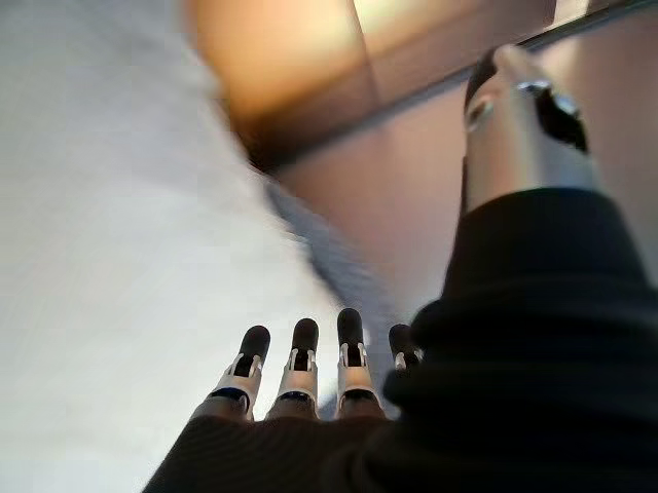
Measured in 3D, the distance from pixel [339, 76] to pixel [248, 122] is 28 centimeters.
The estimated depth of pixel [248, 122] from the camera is 88 centimeters.
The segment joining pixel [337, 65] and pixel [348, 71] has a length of 3 centimeters.
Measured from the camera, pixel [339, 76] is 79 centimeters away.
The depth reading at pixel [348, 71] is 79 centimeters.
